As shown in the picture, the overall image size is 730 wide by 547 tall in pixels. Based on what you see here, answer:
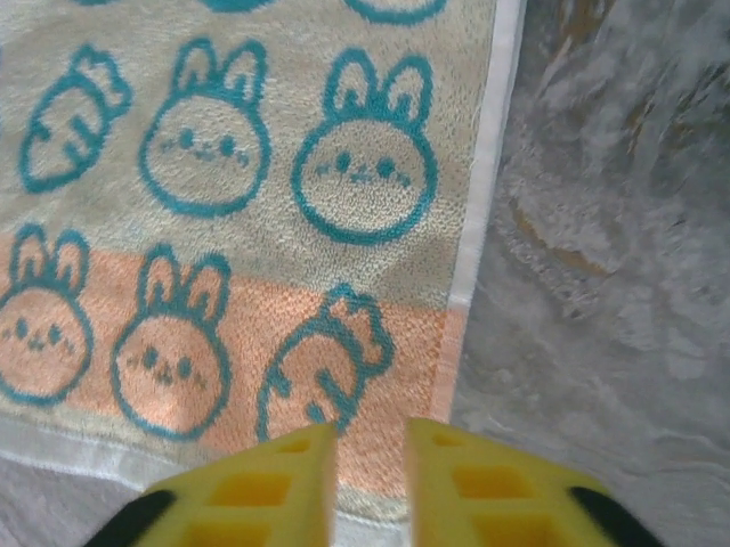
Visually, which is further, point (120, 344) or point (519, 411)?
point (120, 344)

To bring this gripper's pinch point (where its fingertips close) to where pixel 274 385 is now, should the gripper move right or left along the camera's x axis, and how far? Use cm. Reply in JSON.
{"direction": "left", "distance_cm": 3.4}

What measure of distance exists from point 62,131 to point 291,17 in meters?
0.105

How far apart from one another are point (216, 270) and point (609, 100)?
0.148 m

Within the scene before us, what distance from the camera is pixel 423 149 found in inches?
6.07

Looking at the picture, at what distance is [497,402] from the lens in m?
0.147

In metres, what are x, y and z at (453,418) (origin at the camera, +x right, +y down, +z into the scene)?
(0.029, 0.049, 0.150)

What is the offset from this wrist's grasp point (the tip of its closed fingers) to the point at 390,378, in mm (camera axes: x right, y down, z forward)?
(7, 1, 60)

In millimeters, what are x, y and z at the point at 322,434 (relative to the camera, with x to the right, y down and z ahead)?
(-8, 30, 83)

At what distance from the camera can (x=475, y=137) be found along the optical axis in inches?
5.95

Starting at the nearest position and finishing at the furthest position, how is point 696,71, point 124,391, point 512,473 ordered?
point 512,473, point 696,71, point 124,391

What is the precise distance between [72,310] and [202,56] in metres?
0.113

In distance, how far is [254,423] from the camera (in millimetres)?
161

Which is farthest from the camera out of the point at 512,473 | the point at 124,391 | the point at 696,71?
the point at 124,391

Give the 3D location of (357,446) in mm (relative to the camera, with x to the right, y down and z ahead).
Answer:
(-3, 60, 155)

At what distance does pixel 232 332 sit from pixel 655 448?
0.146 m

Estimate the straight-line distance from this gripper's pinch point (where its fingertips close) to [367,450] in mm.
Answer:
66

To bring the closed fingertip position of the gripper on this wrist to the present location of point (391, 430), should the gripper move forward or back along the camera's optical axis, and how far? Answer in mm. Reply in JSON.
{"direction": "forward", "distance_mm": 60}

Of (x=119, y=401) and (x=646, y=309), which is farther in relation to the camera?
(x=119, y=401)

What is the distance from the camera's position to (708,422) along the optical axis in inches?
5.35

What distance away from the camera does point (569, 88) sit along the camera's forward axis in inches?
5.76

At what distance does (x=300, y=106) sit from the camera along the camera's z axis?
0.536 feet

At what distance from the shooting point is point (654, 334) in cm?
13.9

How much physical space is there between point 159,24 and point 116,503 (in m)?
0.189

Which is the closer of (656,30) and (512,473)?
(512,473)

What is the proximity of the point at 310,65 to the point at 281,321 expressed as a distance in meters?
0.095

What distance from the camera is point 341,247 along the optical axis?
15.8 cm
